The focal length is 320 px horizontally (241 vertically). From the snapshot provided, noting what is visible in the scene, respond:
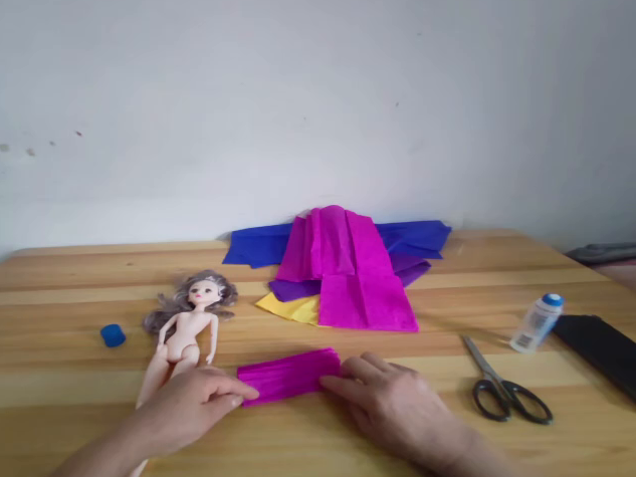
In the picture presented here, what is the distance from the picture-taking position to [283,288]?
56.7cm

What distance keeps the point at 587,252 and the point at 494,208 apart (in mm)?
207

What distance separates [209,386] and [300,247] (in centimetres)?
38.6

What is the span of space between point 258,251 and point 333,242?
0.166 m

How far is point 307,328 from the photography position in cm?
48.4

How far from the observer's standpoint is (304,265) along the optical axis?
60.8cm

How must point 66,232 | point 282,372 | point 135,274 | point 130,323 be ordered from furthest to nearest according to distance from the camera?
point 66,232
point 135,274
point 130,323
point 282,372

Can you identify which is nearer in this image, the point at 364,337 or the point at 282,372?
the point at 282,372

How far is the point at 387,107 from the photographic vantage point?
62.5 centimetres

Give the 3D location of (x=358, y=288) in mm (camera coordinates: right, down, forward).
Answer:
(63, 109, 551)

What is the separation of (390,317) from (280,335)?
166mm

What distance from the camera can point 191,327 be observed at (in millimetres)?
439

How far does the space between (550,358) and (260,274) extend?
17.33 inches

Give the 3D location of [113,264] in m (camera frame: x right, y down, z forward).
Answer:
(-0.432, 0.076, 0.623)

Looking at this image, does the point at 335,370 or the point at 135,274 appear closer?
the point at 335,370

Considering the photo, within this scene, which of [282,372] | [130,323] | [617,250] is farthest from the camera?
[617,250]

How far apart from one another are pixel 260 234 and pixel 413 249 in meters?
0.330

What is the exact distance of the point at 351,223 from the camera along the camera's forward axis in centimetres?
70.1

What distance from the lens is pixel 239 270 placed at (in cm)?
62.2

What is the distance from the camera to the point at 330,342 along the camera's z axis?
466 mm

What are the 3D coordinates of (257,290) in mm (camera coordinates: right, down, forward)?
(-109, 122, 565)

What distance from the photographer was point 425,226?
73.6cm
